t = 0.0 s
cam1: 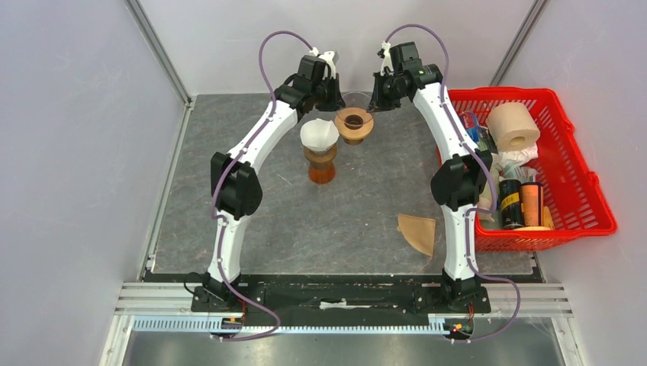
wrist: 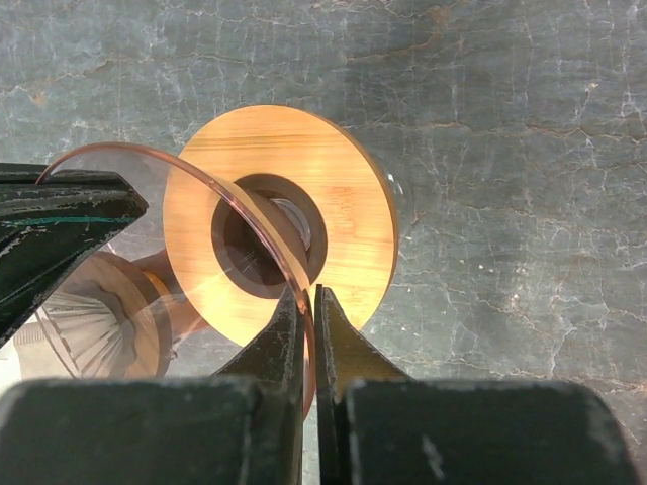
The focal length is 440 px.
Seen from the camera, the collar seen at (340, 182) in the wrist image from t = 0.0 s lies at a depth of 185 millimeters.
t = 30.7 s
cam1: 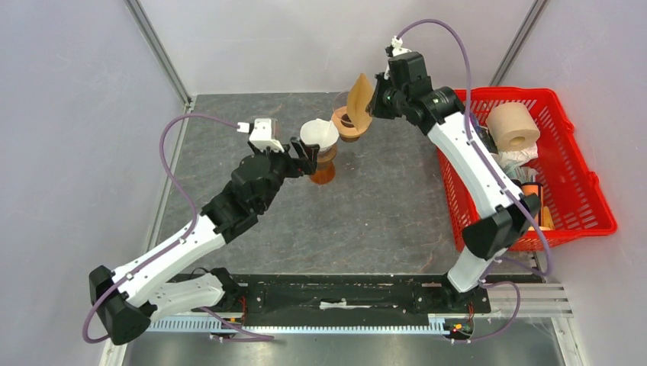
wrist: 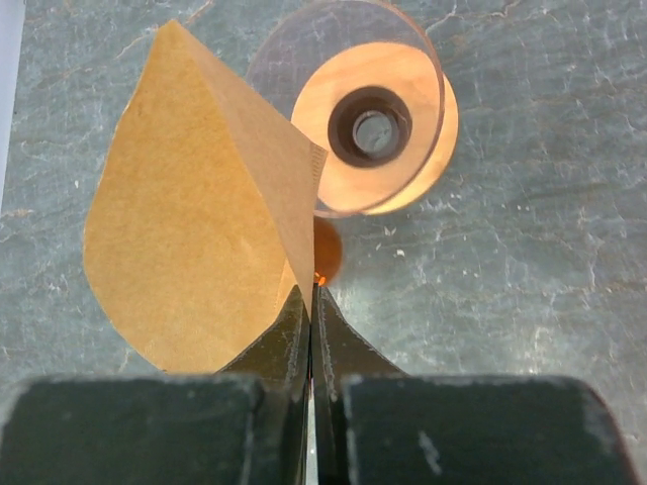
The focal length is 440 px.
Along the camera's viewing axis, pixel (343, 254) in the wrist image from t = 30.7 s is 459 millimeters out.
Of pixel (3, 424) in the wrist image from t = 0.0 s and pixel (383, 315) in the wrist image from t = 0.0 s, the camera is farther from pixel (383, 315) in the wrist image from t = 0.0 s.
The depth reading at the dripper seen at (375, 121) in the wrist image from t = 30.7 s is 310 millimeters.
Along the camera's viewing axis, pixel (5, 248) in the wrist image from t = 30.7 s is 638 millimeters out.
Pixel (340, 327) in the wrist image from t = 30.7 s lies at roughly 103 millimeters from the camera.
